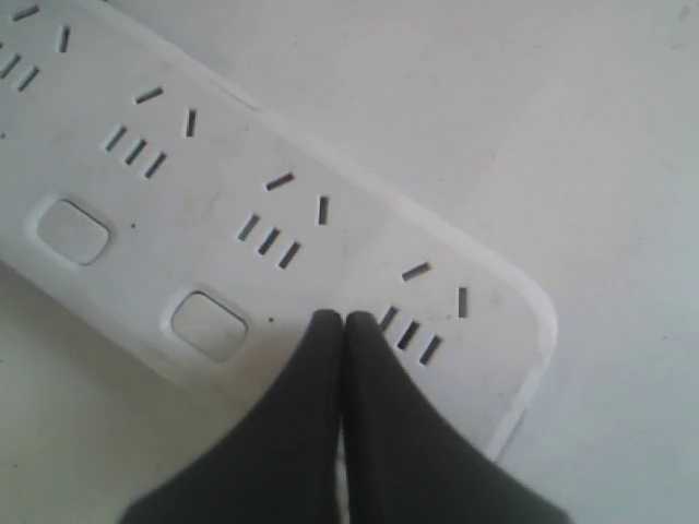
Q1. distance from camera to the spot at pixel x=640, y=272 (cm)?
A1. Its depth is about 15.4 cm.

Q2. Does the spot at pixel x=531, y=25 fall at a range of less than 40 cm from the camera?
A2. yes

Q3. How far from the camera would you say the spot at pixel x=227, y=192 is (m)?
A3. Its depth is about 0.144 m.

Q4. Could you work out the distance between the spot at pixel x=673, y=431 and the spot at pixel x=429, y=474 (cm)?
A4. Estimated: 10.6 cm.

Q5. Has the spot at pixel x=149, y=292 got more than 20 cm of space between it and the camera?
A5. no

